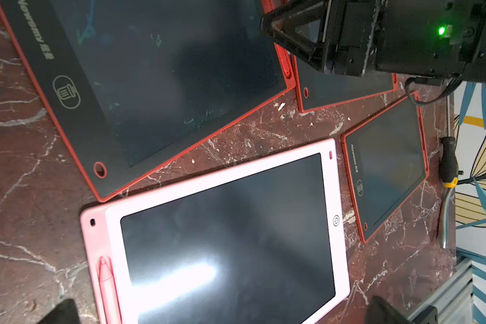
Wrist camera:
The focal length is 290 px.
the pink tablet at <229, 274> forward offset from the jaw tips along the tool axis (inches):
4.8
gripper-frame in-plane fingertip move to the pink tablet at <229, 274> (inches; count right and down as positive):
[0.3, 5.0]
